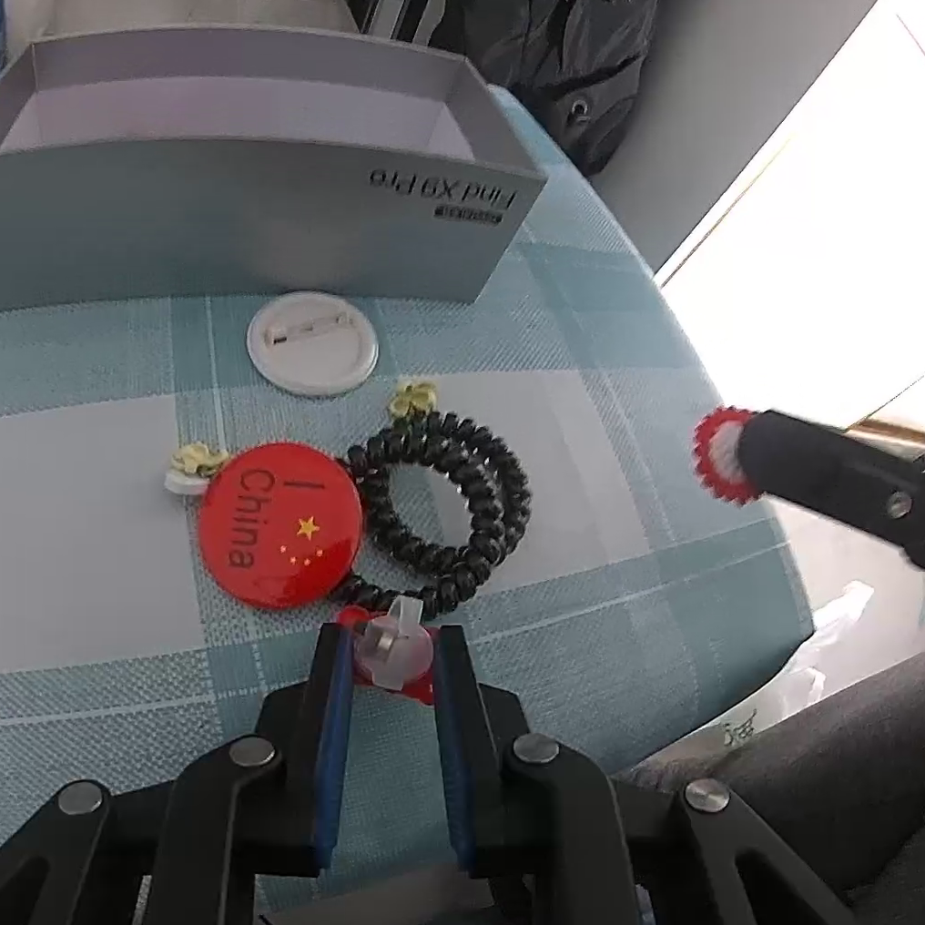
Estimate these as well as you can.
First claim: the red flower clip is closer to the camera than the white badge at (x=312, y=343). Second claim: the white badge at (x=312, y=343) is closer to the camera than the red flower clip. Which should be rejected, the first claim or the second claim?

the second claim

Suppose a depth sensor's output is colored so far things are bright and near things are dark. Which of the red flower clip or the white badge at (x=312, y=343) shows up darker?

the red flower clip

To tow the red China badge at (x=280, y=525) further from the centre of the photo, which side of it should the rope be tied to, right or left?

left

